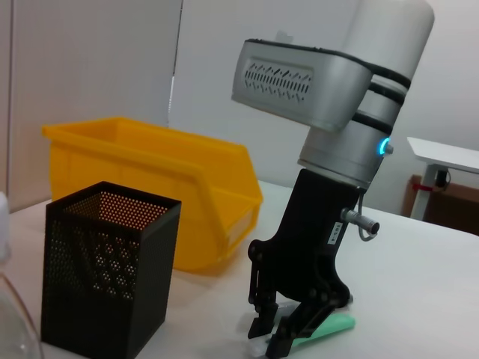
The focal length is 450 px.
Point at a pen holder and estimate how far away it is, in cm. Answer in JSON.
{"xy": [110, 233], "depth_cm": 30.1}
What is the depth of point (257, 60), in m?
0.31
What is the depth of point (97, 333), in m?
0.32
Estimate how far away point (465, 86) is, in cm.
251.8
